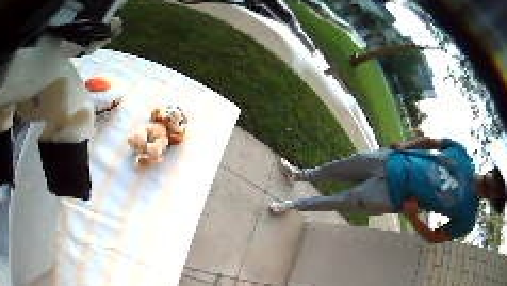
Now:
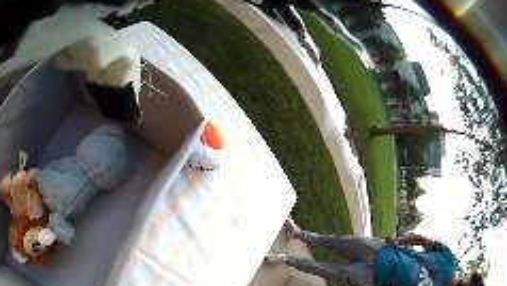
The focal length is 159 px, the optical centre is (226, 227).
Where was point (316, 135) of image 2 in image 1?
[288, 73]
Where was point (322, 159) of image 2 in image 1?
[302, 93]
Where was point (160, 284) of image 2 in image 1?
[94, 228]
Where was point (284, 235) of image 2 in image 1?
[284, 181]
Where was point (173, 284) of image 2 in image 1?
[107, 226]
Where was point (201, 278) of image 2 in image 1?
[134, 214]
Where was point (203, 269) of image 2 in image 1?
[133, 204]
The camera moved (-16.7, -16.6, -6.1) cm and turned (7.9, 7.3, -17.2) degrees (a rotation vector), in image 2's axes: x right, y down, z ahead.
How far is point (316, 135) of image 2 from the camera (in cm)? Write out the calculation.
In image 1: (288, 73)
Lens distortion: too large to triangulate
Depth by eye ≈ 178.9 cm
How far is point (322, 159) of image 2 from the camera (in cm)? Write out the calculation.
In image 1: (302, 93)
Lens distortion: too large to triangulate
Depth by eye ≈ 190.2 cm
